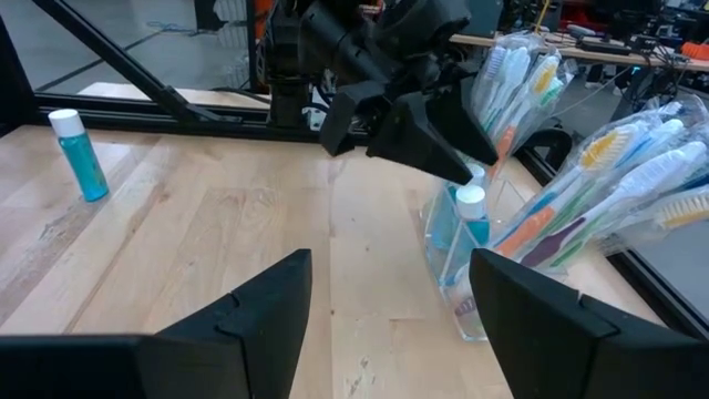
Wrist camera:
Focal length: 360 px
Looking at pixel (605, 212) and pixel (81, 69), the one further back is pixel (81, 69).
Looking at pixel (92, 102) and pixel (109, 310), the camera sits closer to pixel (109, 310).
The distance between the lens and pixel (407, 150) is 27.2 cm.
